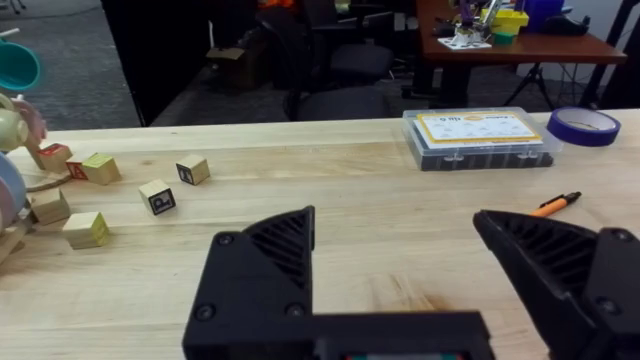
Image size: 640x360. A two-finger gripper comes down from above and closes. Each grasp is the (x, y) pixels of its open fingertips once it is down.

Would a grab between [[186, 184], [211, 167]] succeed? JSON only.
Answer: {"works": true}

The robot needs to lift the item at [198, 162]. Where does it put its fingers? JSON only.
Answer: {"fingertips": [[175, 182], [210, 165]]}

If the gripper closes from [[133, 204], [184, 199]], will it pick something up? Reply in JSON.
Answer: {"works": true}

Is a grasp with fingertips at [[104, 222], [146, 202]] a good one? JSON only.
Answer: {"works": false, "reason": "finger_hits_object"}

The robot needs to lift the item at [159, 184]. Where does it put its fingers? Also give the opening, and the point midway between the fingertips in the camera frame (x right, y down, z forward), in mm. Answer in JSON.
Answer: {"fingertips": [[137, 211], [177, 194]], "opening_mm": 52, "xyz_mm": [-204, 24, 469]}

